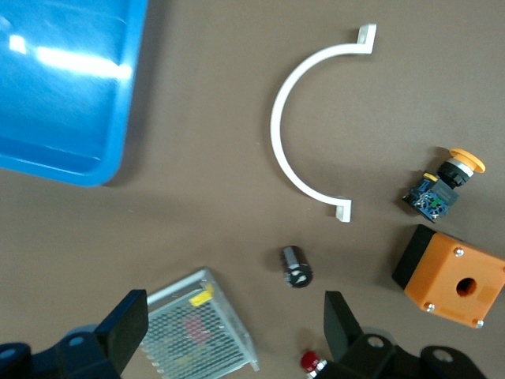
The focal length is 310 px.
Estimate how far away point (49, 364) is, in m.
0.100
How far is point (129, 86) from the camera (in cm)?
28.4
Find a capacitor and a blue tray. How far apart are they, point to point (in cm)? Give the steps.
Capacitor: at (298, 274), depth ≈ 31.4 cm
Blue tray: at (69, 51), depth ≈ 30.2 cm
Gap across the image ≈ 32.1 cm
Depth gap = 31.4 - 30.2 = 1.2 cm
Straight-line distance = √(gap across the image² + depth gap²) = √(32.1² + 1.2²) = 32.1 cm
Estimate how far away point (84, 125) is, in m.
0.317
